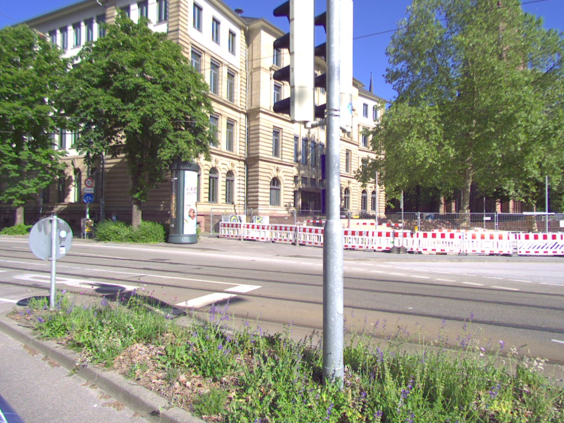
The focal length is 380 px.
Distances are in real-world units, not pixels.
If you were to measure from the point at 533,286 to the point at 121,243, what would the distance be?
64.7 ft

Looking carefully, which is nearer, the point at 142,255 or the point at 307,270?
the point at 307,270

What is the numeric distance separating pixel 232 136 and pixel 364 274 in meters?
27.7

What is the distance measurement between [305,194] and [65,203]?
2382 centimetres

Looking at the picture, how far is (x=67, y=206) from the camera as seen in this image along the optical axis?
3429 centimetres

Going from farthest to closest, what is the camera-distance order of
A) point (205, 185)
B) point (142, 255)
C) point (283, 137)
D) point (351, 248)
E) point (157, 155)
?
point (283, 137)
point (205, 185)
point (157, 155)
point (351, 248)
point (142, 255)

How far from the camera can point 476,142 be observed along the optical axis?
26960 millimetres

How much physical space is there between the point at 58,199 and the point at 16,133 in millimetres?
7645

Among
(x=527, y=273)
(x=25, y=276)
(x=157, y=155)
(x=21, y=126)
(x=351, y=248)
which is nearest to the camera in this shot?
(x=25, y=276)

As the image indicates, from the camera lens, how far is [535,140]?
26.0 m

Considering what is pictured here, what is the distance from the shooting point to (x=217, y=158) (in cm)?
3275

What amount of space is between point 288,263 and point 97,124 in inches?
499

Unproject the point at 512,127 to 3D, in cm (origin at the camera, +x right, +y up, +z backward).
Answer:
(1611, 570, -2603)

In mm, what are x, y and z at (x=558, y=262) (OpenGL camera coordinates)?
(11073, -1989, -14900)

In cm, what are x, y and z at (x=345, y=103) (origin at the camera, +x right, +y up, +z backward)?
(49, 81, -289)

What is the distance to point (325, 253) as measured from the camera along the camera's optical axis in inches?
648

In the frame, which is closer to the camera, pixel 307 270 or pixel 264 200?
pixel 307 270

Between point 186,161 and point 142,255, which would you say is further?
point 186,161

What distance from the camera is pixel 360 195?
179 feet

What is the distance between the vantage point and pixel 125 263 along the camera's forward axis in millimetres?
12346

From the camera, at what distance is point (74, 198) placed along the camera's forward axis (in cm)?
3444

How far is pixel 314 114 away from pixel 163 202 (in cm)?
2736

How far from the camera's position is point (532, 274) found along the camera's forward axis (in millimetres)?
10598
